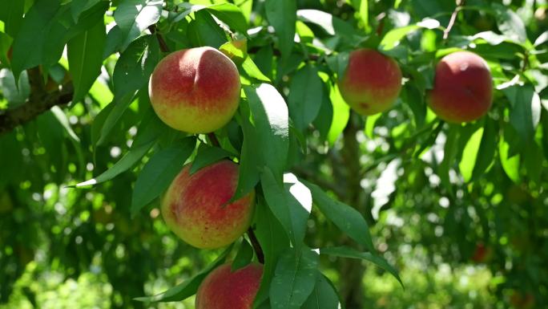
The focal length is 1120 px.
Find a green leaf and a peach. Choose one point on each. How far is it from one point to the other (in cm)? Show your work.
Green leaf: pixel (187, 284), depth ≈ 90.8 cm
Peach: pixel (207, 206), depth ≈ 86.3 cm
Gap across the image ≈ 6.8 cm
Depth gap = 90.8 - 86.3 = 4.5 cm
Straight-line distance = sqrt(gap across the image^2 + depth gap^2) = sqrt(6.8^2 + 4.5^2) = 8.2 cm
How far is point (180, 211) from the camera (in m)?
0.876
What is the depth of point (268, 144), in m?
0.829
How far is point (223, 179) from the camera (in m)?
0.870
